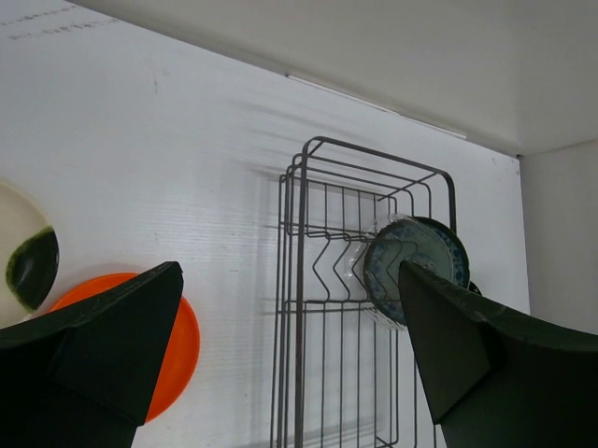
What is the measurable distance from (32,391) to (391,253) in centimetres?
48.9

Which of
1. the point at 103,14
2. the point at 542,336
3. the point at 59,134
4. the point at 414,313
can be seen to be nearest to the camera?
the point at 542,336

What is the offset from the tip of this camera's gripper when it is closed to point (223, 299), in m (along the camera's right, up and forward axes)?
(-0.086, -0.066, 0.281)

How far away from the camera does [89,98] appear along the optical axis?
37.7 cm

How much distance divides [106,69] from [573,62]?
0.603 m

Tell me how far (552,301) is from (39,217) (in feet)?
3.132

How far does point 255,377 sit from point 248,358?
0.025 metres

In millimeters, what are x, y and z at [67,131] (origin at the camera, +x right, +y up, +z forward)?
(-235, 98, 363)

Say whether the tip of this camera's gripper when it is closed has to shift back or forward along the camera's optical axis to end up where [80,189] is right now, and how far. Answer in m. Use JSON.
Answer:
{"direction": "forward", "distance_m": 0.214}

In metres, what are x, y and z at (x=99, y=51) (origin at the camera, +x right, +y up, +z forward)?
(-0.217, 0.190, 0.387)

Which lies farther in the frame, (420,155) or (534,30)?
(420,155)

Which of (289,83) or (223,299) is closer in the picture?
(223,299)

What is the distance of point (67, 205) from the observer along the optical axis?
1.166ft

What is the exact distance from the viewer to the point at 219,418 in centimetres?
41.1

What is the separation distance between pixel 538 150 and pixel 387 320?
24.39 inches

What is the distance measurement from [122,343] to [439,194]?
654 mm

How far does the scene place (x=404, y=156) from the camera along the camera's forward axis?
0.630 metres

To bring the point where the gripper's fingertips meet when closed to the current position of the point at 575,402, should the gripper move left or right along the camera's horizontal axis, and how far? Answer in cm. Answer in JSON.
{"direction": "right", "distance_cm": 4.8}

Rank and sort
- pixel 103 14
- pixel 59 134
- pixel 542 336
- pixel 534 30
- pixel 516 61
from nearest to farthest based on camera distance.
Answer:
1. pixel 542 336
2. pixel 59 134
3. pixel 103 14
4. pixel 534 30
5. pixel 516 61

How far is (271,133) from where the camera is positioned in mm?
492

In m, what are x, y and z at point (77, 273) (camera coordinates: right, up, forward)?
(-0.219, -0.044, 0.353)

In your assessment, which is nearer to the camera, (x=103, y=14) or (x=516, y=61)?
(x=103, y=14)

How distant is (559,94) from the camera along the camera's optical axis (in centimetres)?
59.1

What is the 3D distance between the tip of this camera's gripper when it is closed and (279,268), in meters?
0.327

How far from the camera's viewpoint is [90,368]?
3.33 inches

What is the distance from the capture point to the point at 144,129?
1.323 ft

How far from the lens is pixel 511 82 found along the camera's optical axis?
0.555 m
